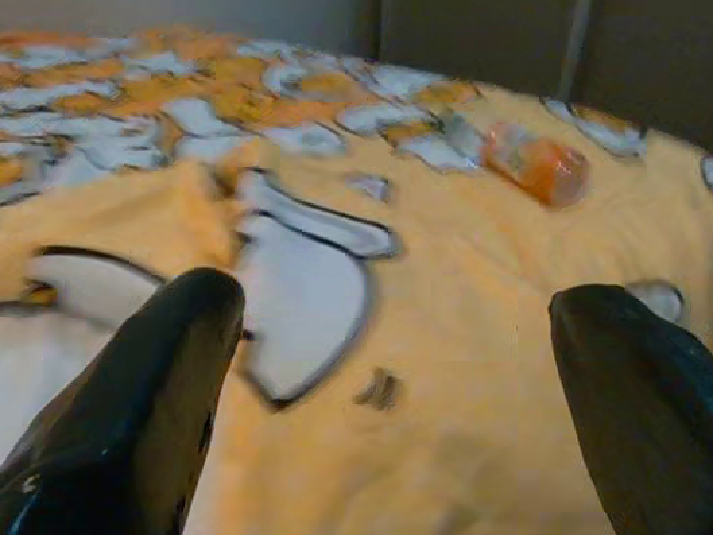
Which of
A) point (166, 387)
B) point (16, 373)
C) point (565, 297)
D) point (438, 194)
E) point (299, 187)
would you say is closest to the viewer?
point (166, 387)

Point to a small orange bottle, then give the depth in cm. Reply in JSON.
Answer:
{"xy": [537, 163], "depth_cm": 50.7}

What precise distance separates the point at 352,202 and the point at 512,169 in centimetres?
20.9

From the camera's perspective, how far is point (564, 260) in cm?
44.1

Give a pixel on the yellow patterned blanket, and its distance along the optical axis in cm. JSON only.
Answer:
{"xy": [359, 334], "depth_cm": 29.9}

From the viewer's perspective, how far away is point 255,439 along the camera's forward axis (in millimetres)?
260

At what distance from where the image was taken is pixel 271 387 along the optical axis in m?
0.273

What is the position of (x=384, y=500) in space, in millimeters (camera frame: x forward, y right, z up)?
(261, 13, -109)

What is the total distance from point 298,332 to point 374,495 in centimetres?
8.8

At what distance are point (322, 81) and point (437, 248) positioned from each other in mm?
550

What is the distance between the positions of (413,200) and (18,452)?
0.448 meters

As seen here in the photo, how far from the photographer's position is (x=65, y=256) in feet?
1.092

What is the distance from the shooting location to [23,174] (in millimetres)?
522

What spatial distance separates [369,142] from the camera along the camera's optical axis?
2.023ft

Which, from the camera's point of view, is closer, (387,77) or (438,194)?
(438,194)

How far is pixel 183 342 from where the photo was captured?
7.6 cm

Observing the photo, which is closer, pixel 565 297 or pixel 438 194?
pixel 565 297

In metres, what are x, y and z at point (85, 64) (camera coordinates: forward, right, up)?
(0.913, -0.456, 0.342)

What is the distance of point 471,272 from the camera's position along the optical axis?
0.361m
